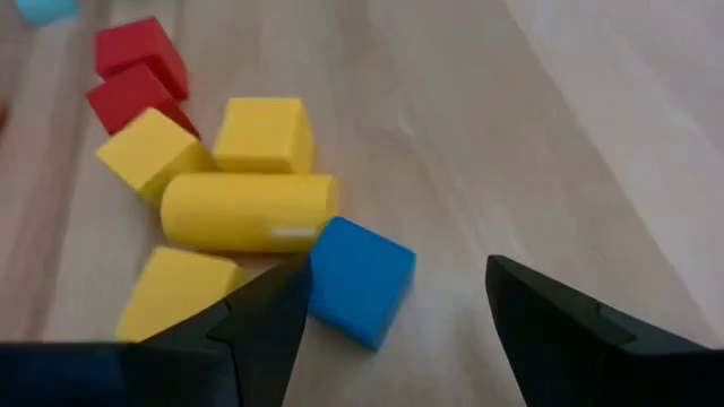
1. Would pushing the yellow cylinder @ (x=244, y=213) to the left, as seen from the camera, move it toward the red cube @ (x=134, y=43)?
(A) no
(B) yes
(B) yes
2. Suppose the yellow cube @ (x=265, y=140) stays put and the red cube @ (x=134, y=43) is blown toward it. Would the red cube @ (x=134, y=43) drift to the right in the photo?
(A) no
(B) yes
(B) yes
